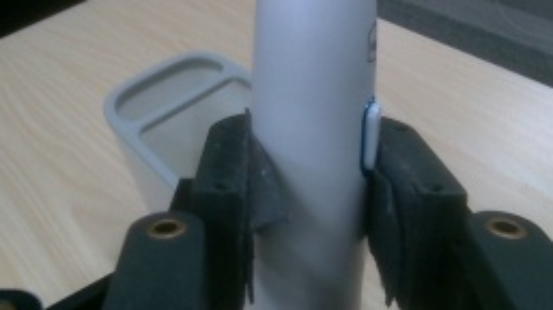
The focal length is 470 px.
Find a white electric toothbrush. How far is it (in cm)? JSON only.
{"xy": [313, 65], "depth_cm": 8.4}
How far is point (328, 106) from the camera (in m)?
0.085
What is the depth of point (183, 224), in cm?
6.9
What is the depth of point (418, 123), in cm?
38.9
